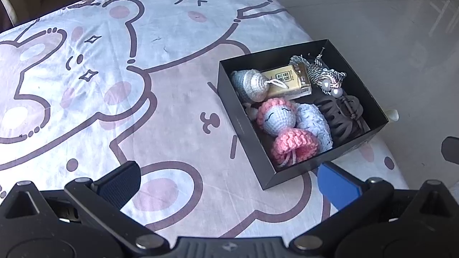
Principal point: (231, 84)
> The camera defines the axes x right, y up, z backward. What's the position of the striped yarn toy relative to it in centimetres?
(15.3, 4.6, -41.4)
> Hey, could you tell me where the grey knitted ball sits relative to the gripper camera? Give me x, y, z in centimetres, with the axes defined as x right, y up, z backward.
(2.6, 2.0, -36.1)
